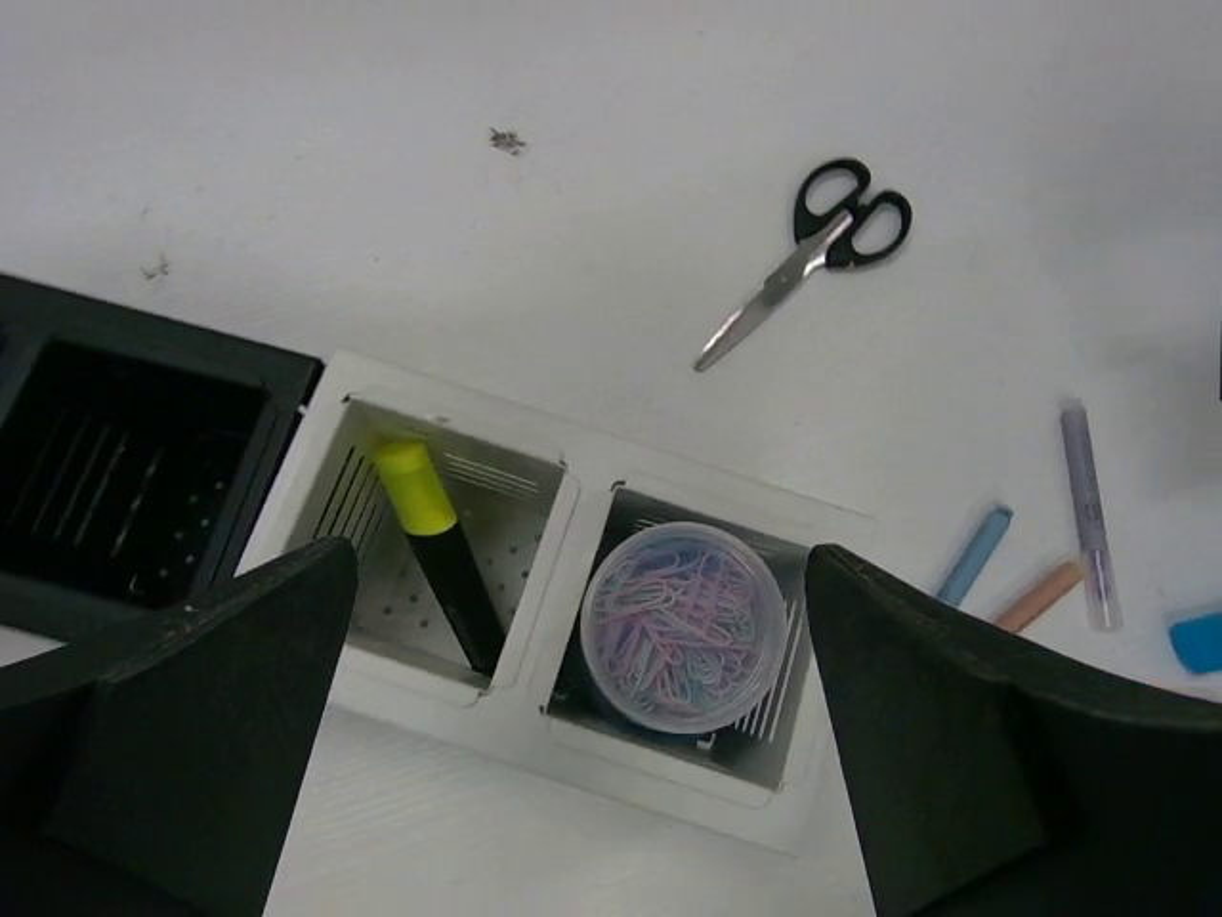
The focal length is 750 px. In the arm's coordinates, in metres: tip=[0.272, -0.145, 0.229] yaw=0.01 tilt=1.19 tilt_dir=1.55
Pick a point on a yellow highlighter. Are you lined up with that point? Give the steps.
Yellow highlighter: pixel (426, 514)
Going straight down, the gripper lands at: (560, 607)
Gap right in the picture ≈ -0.048 m
Gap up in the picture ≈ 0.037 m
Picture right, in the arm's axes = (cos(yaw), sin(yaw)) = (cos(0.01), sin(0.01)) = (1.000, 0.010)
Picture up, in the arm's axes = (-sin(yaw), cos(yaw)) = (-0.010, 1.000)
Move = gap right × picture right + gap up × picture up = -0.048 × (1.000, 0.010) + 0.037 × (-0.010, 1.000) = (-0.048, 0.037) m
Target = tip + move = (0.272, -0.145) + (-0.048, 0.037) = (0.224, -0.108) m
Length of the move = √((-0.048)² + 0.037²) = 0.061 m
Lined up (within 0.02 m)? 0.061 ≥ 0.02, so no
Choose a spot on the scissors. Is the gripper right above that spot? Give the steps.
Scissors: pixel (825, 237)
Going straight down, the gripper lands at: (560, 607)
Gap right in the picture ≈ 0.144 m
Gap up in the picture ≈ 0.219 m
Picture right, in the arm's axes = (cos(yaw), sin(yaw)) = (cos(0.01), sin(0.01)) = (1.000, 0.010)
Picture up, in the arm's axes = (-sin(yaw), cos(yaw)) = (-0.010, 1.000)
Move = gap right × picture right + gap up × picture up = 0.144 × (1.000, 0.010) + 0.219 × (-0.010, 1.000) = (0.142, 0.220) m
Target = tip + move = (0.272, -0.145) + (0.142, 0.220) = (0.414, 0.075) m
Length of the move = √(0.142² + 0.220²) = 0.262 m
Lined up (within 0.02 m)? 0.262 ≥ 0.02, so no
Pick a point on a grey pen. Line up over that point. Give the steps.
Grey pen: pixel (1079, 453)
Going straight down, the gripper lands at: (560, 607)
Gap right in the picture ≈ 0.272 m
Gap up in the picture ≈ 0.099 m
Picture right, in the arm's axes = (cos(yaw), sin(yaw)) = (cos(0.01), sin(0.01)) = (1.000, 0.010)
Picture up, in the arm's axes = (-sin(yaw), cos(yaw)) = (-0.010, 1.000)
Move = gap right × picture right + gap up × picture up = 0.272 × (1.000, 0.010) + 0.099 × (-0.010, 1.000) = (0.271, 0.102) m
Target = tip + move = (0.272, -0.145) + (0.271, 0.102) = (0.543, -0.043) m
Length of the move = √(0.271² + 0.102²) = 0.290 m
Lined up to begin with (within 0.02 m)? 0.290 ≥ 0.02, so no
